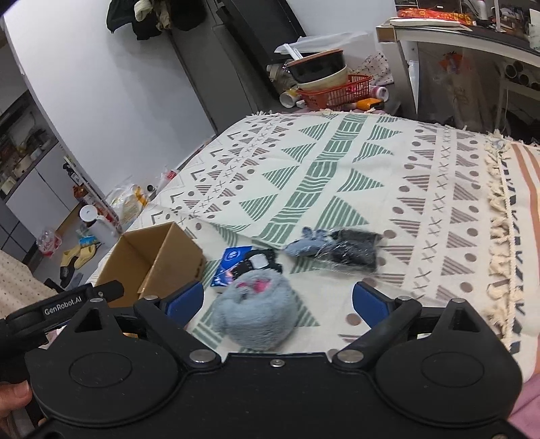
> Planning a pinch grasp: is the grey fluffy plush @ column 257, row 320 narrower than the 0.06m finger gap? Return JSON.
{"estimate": false}
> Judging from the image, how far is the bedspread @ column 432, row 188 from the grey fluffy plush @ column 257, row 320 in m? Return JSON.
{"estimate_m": 0.324}
